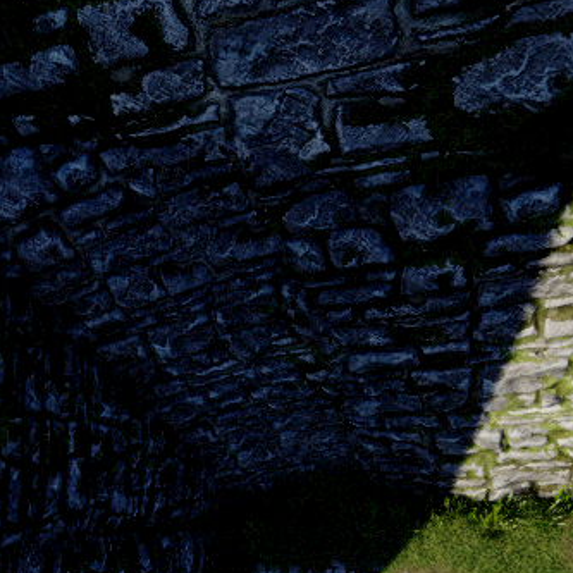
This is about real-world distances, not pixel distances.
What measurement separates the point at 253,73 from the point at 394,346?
11.7 feet

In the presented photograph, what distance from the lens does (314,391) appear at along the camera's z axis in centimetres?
761

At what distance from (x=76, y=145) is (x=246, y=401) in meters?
4.21

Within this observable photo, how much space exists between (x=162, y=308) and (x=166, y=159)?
1965 millimetres

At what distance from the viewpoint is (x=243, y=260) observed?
6.07 meters

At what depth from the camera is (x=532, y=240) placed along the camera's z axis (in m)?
5.44

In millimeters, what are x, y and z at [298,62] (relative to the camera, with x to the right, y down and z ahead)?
(28, -1594, 4451)

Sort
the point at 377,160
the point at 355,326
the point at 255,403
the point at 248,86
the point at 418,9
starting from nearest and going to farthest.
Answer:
the point at 418,9 < the point at 248,86 < the point at 377,160 < the point at 355,326 < the point at 255,403

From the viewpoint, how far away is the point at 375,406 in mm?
7538

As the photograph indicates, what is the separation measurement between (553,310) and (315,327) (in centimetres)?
239

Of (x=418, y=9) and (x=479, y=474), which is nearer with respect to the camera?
(x=418, y=9)

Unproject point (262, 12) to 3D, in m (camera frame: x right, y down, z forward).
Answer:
(-0.22, -1.83, 4.16)

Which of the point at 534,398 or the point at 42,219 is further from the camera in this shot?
the point at 534,398

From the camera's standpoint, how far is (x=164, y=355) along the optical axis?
6983mm

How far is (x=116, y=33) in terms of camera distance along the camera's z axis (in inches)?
170

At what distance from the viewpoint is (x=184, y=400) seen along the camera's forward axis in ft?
24.8

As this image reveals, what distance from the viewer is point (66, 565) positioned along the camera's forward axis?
6.06 meters

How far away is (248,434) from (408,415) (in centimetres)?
232

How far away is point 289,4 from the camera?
4.11 metres

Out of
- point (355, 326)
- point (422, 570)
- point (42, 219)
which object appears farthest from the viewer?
point (422, 570)

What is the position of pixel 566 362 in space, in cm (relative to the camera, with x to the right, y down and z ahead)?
(297, 90, 658)

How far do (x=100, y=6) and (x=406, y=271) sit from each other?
139 inches

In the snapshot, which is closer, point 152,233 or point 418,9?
point 418,9
